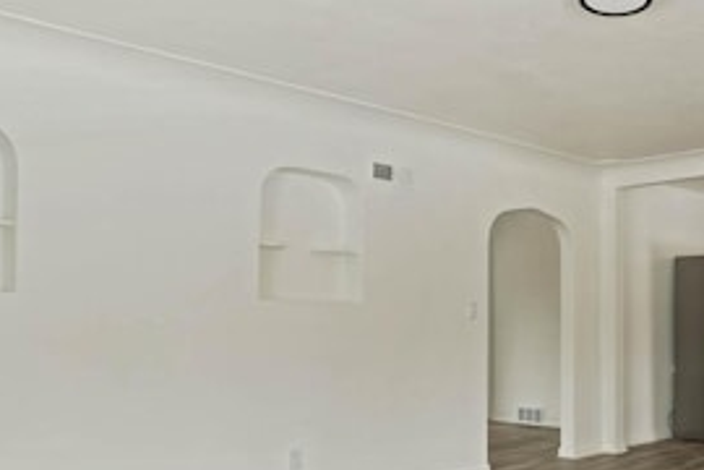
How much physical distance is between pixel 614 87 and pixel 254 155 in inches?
87.5

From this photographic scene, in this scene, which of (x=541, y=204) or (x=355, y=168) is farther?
(x=541, y=204)

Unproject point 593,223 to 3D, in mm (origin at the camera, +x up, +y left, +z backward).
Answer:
(110, -2197, -7437)

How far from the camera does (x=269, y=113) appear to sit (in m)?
5.43

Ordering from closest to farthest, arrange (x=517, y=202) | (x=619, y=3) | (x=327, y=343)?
(x=619, y=3)
(x=327, y=343)
(x=517, y=202)

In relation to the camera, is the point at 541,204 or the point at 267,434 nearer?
the point at 267,434

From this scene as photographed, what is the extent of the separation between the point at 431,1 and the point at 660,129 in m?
2.85

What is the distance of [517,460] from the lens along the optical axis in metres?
6.94

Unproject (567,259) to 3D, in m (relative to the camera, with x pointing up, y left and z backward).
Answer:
(-0.22, -1.92, -7.29)

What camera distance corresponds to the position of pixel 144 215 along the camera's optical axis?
193 inches

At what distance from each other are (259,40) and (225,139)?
2.68 ft

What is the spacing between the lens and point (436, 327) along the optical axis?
20.1 ft

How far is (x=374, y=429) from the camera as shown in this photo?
5.71 metres

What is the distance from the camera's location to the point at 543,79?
195 inches

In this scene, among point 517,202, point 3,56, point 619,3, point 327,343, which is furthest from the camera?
point 517,202

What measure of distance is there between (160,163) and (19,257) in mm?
906

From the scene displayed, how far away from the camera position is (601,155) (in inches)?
276

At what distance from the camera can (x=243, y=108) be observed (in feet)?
17.5

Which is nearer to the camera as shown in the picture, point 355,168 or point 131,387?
point 131,387

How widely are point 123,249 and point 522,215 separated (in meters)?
5.70

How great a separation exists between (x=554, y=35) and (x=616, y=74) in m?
0.76

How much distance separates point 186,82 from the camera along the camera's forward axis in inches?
201

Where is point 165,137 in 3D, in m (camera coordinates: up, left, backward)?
(0.52, 1.00, -5.01)
